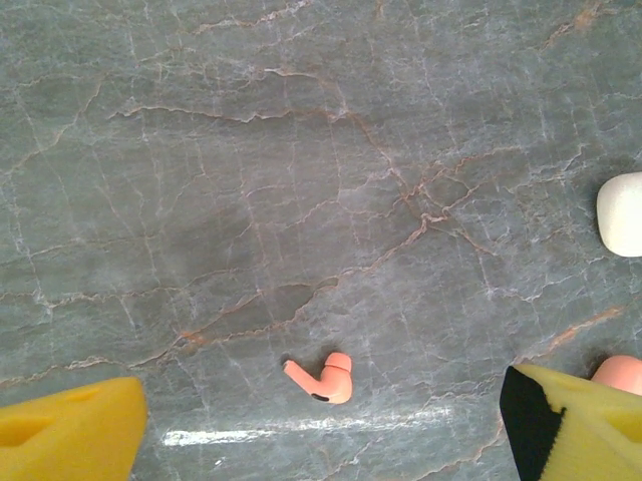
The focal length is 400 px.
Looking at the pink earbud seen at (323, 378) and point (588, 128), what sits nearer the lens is the pink earbud seen at (323, 378).
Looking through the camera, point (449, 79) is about 8 inches away.
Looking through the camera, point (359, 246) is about 7 inches away.
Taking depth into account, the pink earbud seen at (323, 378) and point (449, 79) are 6 inches apart.
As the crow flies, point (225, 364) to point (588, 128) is 9 inches.
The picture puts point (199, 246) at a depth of 7 inches.
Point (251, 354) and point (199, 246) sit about 2 inches from each other.
